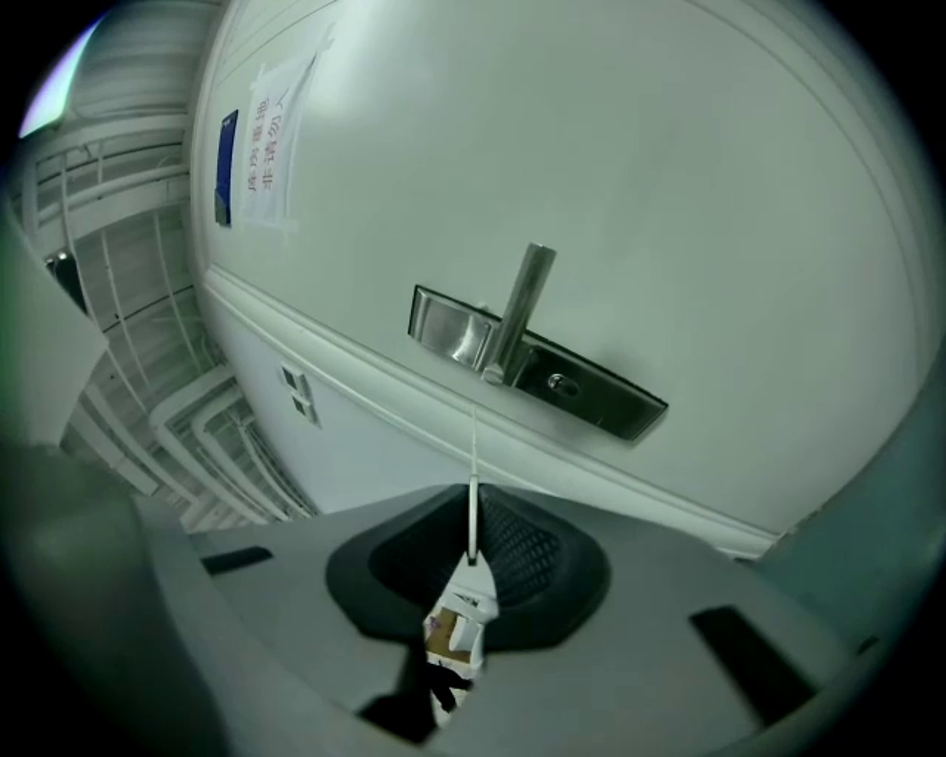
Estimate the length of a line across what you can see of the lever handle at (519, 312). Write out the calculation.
Real size: about 11.3 cm
Edges: (494, 383), (543, 246)
Apparent size = sqrt((543 - 494)^2 + (383 - 246)^2) = 145 px
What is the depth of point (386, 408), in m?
0.353
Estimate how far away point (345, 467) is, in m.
0.658
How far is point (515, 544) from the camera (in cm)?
7.1
